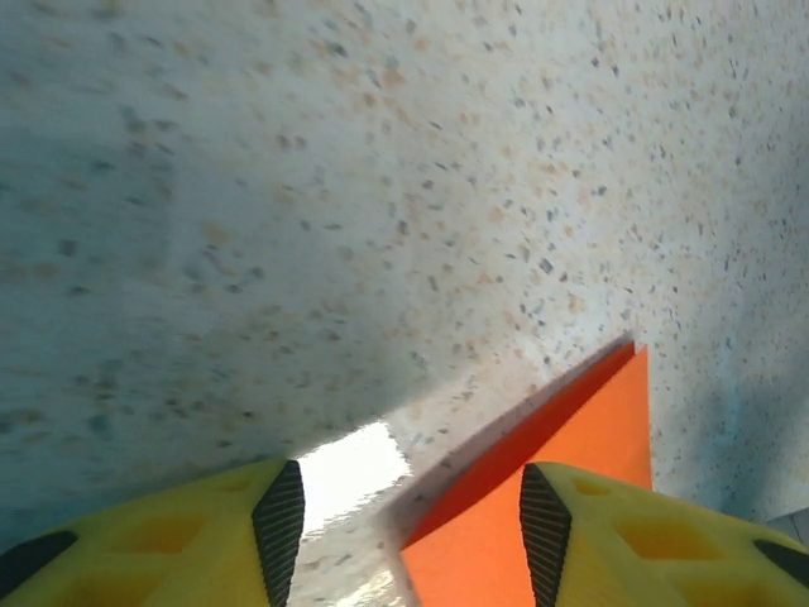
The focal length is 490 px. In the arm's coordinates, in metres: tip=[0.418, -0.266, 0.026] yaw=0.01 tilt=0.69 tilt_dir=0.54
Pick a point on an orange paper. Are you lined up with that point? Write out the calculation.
Orange paper: at (464, 553)
Where the gripper would land if lowered vertically: (373, 456)
Gap right in the picture ~ 0.025 m
Gap up in the picture ~ -0.032 m
Picture right, in the arm's axes = (cos(yaw), sin(yaw)) = (cos(0.01), sin(0.01)) = (1.000, 0.010)
Picture up, in the arm's axes = (-sin(yaw), cos(yaw)) = (-0.010, 1.000)
Move = gap right * picture right + gap up * picture up = 0.025 * (1.000, 0.010) + (-0.032) * (-0.010, 1.000) = (0.025, -0.032) m
Goal = tip + move = (0.418, -0.266) + (0.025, -0.032) = (0.443, -0.298) m
Length of the move = sqrt(0.025**2 + (-0.032)**2) = 0.041 m
Lined up (within 0.02 m)? 0.041 >= 0.02, so no
